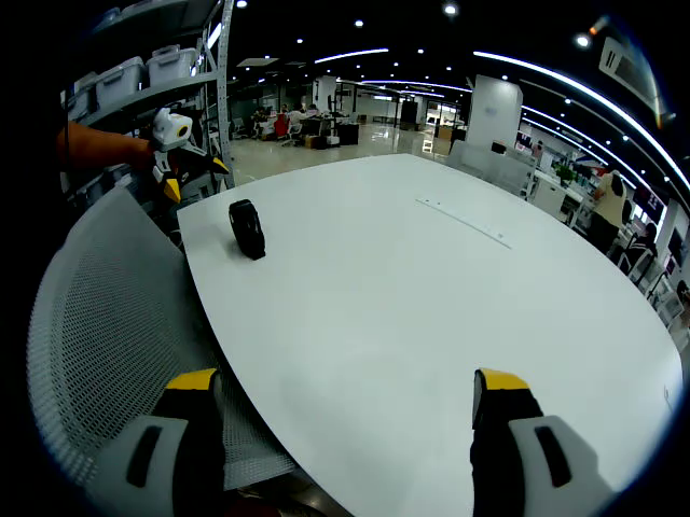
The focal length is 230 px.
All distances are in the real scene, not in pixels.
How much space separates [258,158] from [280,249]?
441.2cm

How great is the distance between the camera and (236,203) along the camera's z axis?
36.1 centimetres

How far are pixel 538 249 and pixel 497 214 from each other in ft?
0.61

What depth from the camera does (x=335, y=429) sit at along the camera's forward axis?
182 millimetres

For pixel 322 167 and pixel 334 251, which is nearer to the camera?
pixel 334 251

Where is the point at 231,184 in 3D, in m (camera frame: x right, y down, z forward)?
(-0.618, -0.432, 1.037)

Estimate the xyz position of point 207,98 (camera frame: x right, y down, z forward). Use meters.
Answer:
(-0.948, -1.133, 0.997)

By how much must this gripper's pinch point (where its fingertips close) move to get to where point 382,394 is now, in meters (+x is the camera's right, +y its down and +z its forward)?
(0.032, 0.074, 0.087)

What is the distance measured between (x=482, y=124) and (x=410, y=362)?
21.327 ft

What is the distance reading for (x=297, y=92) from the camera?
5.40 meters

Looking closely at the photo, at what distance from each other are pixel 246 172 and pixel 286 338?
373.2 cm

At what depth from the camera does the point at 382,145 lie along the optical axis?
4.74 metres

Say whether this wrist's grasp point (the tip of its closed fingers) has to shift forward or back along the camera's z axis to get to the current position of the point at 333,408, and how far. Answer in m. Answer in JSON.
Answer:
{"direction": "forward", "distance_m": 0.074}

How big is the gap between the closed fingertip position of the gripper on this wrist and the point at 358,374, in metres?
0.12

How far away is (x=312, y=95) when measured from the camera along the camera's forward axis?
554.6 cm

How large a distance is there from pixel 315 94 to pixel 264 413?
747.1 centimetres

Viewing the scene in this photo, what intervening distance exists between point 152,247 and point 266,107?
7301 millimetres

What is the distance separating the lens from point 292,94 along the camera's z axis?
5418 millimetres

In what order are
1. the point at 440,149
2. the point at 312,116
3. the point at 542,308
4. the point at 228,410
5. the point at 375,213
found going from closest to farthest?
1. the point at 228,410
2. the point at 542,308
3. the point at 375,213
4. the point at 312,116
5. the point at 440,149

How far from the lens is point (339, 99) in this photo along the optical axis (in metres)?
5.39

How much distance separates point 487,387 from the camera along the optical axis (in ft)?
0.26

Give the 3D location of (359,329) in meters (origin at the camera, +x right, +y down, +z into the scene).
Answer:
(0.014, 0.079, 0.279)

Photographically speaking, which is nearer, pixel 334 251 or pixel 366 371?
pixel 366 371

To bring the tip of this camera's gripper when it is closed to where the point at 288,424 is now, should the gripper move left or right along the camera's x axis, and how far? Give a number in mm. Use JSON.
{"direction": "left", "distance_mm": 63}

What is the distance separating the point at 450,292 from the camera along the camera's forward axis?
1.101 ft

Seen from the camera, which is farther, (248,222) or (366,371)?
(248,222)

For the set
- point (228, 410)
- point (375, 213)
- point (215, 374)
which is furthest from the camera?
point (375, 213)
